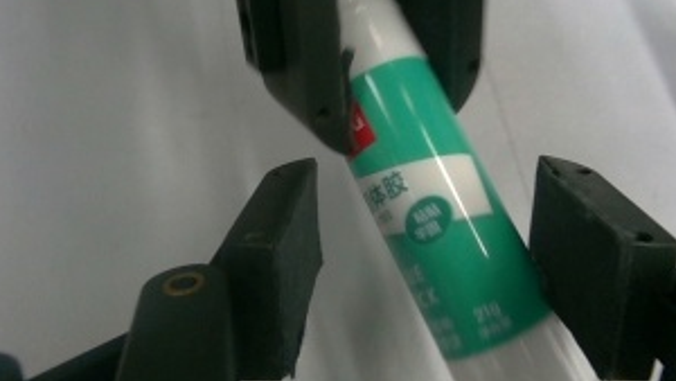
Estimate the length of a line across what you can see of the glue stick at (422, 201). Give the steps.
Real size ≈ 2.3 cm
Edges: (378, 225), (483, 169)
Size in pixels = √((483 − 378)² + (225 − 169)²) = 119 px
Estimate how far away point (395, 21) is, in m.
0.103
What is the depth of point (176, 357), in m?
0.051
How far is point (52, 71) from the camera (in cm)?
14.2
